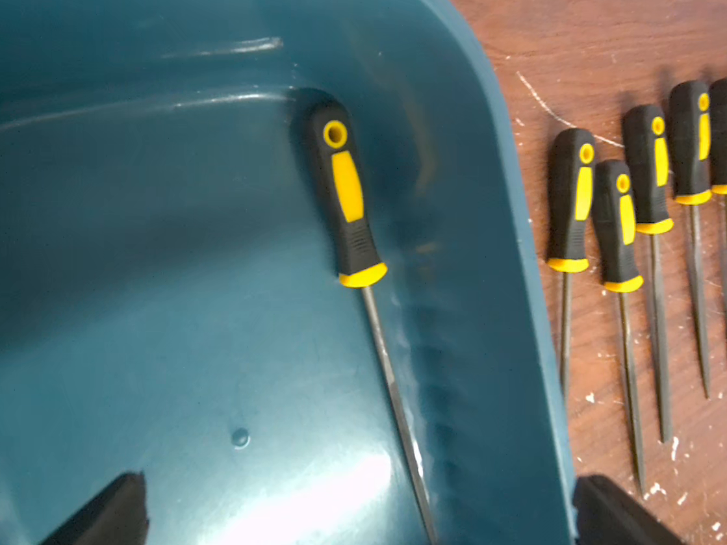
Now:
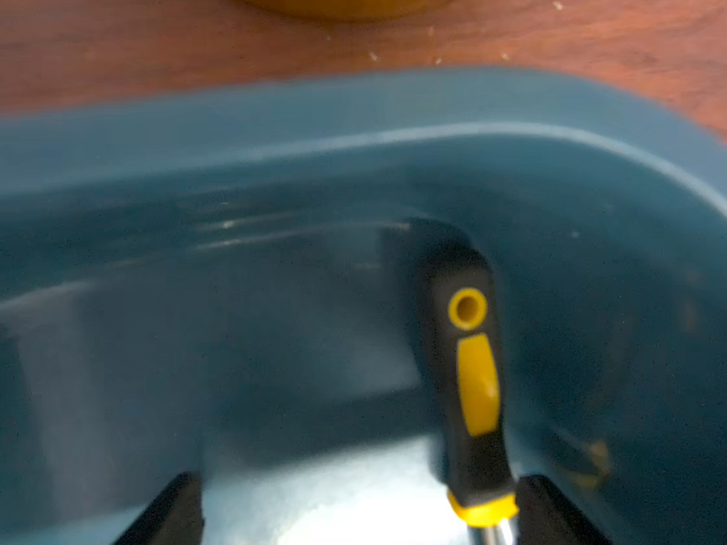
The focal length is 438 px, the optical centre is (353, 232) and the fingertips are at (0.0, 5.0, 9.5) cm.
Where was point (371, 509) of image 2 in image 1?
[284, 285]
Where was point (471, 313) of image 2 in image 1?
[338, 137]
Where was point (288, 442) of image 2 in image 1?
[221, 240]
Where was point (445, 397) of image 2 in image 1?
[328, 198]
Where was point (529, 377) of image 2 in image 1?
[381, 191]
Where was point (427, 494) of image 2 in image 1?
[322, 277]
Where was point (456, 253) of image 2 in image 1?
[326, 102]
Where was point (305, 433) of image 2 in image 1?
[233, 234]
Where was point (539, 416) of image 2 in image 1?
[390, 215]
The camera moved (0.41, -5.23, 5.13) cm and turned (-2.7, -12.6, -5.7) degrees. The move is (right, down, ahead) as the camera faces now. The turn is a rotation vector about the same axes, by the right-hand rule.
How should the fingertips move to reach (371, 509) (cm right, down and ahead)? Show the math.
In image 1: (284, 285)
Lens distortion: small
Corrected for the turn = (284, 285) rotated by (2.7, 12.6, 5.7) degrees = (377, 261)
Shift in y = 261 - 509 = -248 px
Pixels from centre = 261 - 232 = 29 px
Depth = (focal length * move down - pixels from centre * move ahead) / shift = (438 * (-5.23) - 29 * 5.13) / (-248) = (-2290.74 - 148.77) / (-248) = -2439.51 / (-248) = 9.8 cm
Right of the camera: about 0.4 cm
Down from the camera: about 5.8 cm
From the fingertips = (right, down, depth) - fingertips = (0.4, 5.8, 9.8) - (0.0, 5.0, 9.5) = (0.4, 0.8, 0.3) cm
Is that point where the fingertips would close? yes
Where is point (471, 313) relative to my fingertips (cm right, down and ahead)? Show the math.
In image 1: (338, 137)
Lens distortion: small
Corrected for the turn = (338, 137) rotated by (2.7, 12.6, 5.7) degrees = (447, 117)
Shift in y = 117 - 313 = -196 px
Pixels from centre = 117 - 232 = -115 px
Depth = (focal length * move down - pixels from centre * move ahead) / shift = (438 * (-5.23) - (-115) * 5.13) / (-196) = (-2290.74 - (-589.95)) / (-196) = -1700.79 / (-196) = 8.7 cm
Right of the camera = (x - centre x) * depth / focal length = (471 - 353) * 8.7 / 438 = 2.3 cm
Down from the camera = (y - centre y) * depth / focal length = (313 - 232) * 8.7 / 438 = 1.6 cm
From the fingertips = (right, down, depth) - fingertips = (2.3, 1.6, 8.7) - (0.0, 5.0, 9.5) = (2.3, -3.4, -0.8) cm
Is that point where the fingertips would close? no
